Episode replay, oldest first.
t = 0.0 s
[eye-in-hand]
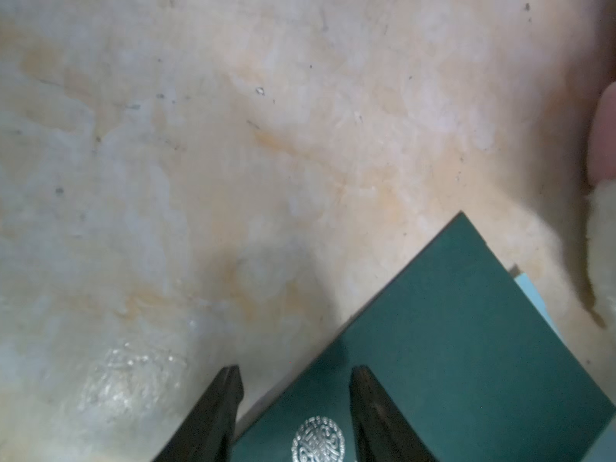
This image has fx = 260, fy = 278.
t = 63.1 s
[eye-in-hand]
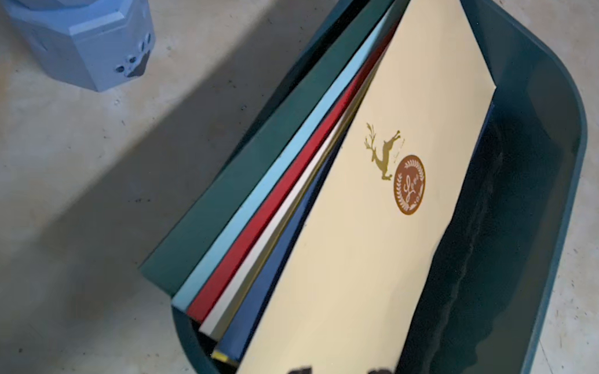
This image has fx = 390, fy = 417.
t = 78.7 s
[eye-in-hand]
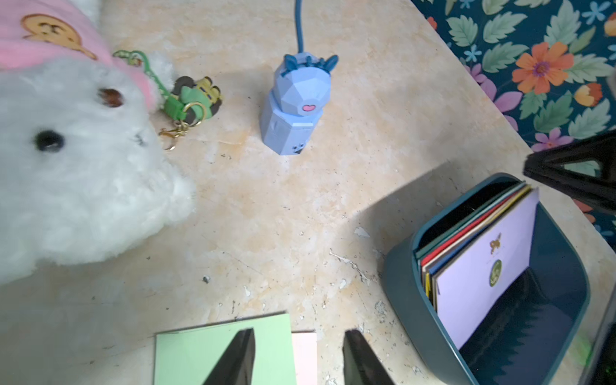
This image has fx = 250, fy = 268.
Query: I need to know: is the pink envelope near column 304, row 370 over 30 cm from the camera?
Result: No.
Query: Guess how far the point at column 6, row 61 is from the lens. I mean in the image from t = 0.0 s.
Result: 7.8 cm.
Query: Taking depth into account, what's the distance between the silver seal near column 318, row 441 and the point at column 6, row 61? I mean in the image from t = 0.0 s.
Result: 16.2 cm.
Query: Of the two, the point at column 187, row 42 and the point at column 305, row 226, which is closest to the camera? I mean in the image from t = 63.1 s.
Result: The point at column 305, row 226.
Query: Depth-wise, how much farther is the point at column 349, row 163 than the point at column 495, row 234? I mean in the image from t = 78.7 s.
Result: 7.0 cm.
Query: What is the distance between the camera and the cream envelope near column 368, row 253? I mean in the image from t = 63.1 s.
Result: 17.8 cm.
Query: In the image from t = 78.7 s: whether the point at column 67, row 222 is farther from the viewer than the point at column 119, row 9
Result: No.
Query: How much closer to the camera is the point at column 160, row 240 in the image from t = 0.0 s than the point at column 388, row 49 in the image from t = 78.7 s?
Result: 40.4 cm.
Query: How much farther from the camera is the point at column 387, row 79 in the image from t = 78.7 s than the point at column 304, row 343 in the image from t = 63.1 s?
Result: 29.4 cm.
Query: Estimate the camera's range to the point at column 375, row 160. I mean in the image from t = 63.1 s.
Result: 17.8 cm.
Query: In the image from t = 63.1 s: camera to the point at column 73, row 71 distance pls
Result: 21.6 cm.
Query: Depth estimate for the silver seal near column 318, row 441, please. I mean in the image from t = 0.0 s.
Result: 9.9 cm.
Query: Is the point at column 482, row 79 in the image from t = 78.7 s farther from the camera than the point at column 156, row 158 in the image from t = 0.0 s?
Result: Yes.
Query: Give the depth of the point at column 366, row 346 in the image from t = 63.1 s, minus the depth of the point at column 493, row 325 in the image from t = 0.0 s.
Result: 5.4 cm.
